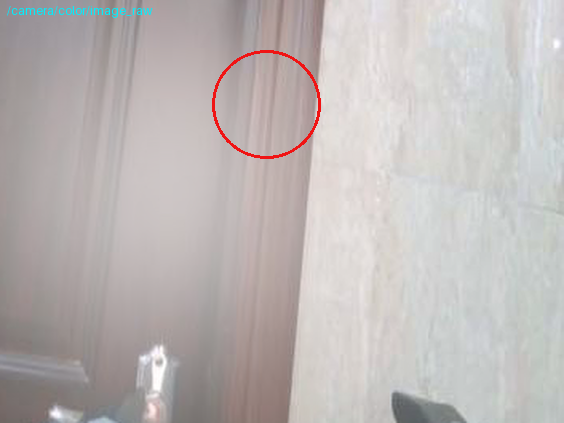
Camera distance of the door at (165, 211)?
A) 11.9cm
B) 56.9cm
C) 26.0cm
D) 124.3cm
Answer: B
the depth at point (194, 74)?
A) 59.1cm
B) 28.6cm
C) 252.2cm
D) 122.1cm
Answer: A
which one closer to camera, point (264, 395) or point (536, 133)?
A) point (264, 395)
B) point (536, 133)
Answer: A
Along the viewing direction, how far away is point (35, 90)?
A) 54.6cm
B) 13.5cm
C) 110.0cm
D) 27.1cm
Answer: A
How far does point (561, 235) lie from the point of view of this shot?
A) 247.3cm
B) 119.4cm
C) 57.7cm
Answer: C
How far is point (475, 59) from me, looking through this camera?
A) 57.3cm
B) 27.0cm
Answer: A
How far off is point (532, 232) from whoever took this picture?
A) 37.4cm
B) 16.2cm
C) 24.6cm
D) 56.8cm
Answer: D
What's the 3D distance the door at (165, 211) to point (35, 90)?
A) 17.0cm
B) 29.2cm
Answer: A
